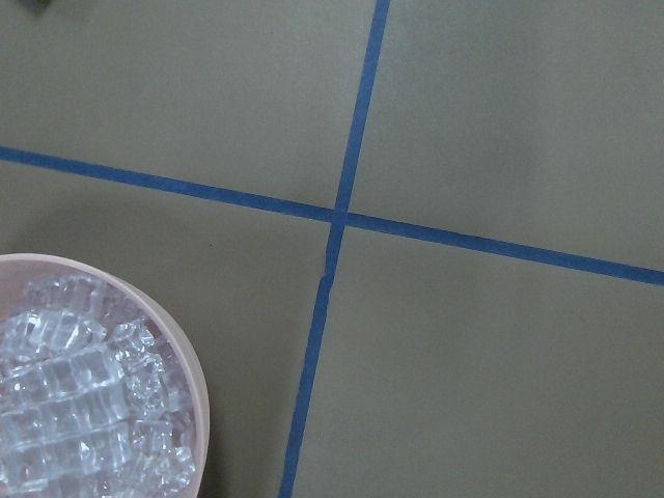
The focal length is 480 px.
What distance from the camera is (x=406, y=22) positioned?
0.356 m

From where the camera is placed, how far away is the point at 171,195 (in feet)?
1.174

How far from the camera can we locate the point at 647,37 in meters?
0.349

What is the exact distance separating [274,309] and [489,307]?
0.510 ft

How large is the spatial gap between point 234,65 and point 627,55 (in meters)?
0.289

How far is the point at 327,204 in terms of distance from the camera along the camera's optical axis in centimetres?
35.3

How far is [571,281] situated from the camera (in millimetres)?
344

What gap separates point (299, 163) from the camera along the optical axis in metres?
0.355

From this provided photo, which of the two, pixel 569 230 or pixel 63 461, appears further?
pixel 569 230

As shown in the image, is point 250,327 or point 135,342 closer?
point 135,342

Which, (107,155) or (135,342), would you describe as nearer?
(135,342)

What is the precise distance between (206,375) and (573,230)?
0.937 feet

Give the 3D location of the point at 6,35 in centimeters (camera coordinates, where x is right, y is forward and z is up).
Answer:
(-25.2, 36.8, 16.4)

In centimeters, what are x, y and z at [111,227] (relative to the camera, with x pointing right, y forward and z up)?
(-16.6, 35.9, 1.5)

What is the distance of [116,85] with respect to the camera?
36.3 cm

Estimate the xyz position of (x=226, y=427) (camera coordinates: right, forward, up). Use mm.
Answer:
(-78, 349, -132)

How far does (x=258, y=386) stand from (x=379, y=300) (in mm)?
108

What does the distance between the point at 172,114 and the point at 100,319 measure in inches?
6.26

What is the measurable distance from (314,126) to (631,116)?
0.755 feet

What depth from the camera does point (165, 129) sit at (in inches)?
14.18

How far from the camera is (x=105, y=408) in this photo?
0.296 metres
